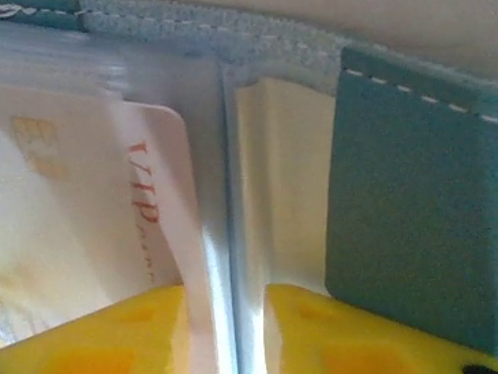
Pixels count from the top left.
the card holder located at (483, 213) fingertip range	2 in.
